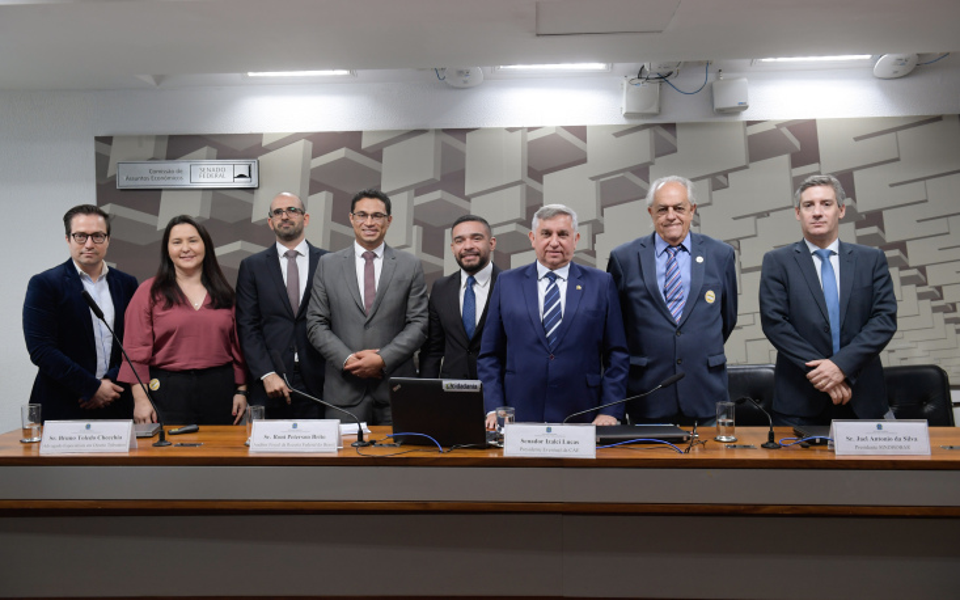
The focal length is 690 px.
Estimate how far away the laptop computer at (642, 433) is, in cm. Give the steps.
Opposite edges: (595, 434), (690, 433)
True span parallel to the image plane ≈ 28.0 cm
Span in the image = √((690 − 595)² + (434 − 433)²) = 95 px
Depth = focal length × true span / span in the image = 690 × 28.0 / 95 = 203.4 cm
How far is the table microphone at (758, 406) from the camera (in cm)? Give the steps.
Opposite edges: (745, 396), (777, 448)
True span parallel to the image plane ≈ 18.2 cm
Span in the image = √((777 − 745)² + (448 − 396)²) = 61 px
Depth = focal length × true span / span in the image = 690 × 18.2 / 61 = 205.9 cm
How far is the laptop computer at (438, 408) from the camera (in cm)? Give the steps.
Opposite edges: (391, 413), (485, 413)
True span parallel to the image plane ≈ 27.5 cm
Span in the image = 485 − 391 = 94 px
Depth = focal length × true span / span in the image = 690 × 27.5 / 94 = 201.9 cm
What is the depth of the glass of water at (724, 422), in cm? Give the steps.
Opposite edges: (725, 401), (725, 443)
True span parallel to the image plane ≈ 13.2 cm
Span in the image = 443 − 401 = 42 px
Depth = focal length × true span / span in the image = 690 × 13.2 / 42 = 216.9 cm
